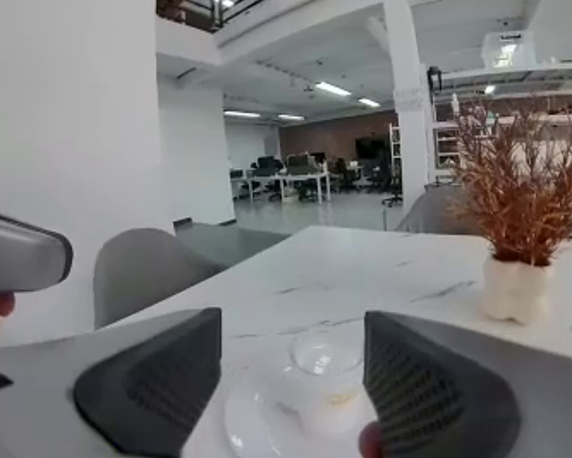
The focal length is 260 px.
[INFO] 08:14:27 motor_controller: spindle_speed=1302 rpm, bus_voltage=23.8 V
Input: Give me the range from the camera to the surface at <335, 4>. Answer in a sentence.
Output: Measured from the camera, the surface at <335, 4> is 6.6 ft away.
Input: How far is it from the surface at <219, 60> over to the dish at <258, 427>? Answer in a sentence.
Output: As the crow flies, the surface at <219, 60> to the dish at <258, 427> is 13.0 ft.
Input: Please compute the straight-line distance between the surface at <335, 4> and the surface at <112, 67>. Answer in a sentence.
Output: Measured in 3D, the distance from the surface at <335, 4> to the surface at <112, 67> is 7.6 ft.
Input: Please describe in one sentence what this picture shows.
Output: A gripper reaches towards a cup and saucer on a white marble-patterned table, with a potted reddish-brown plant to the right and an office area in the background.
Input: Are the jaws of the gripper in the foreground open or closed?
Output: The jaws are open.
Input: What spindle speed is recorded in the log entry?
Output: 1302 rpm
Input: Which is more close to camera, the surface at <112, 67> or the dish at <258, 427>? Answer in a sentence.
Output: In this photo, of the surface at <112, 67> and the dish at <258, 427>, the one closer to the camera is the dish at <258, 427>.
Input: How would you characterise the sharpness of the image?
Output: Somewhat soft and blurry
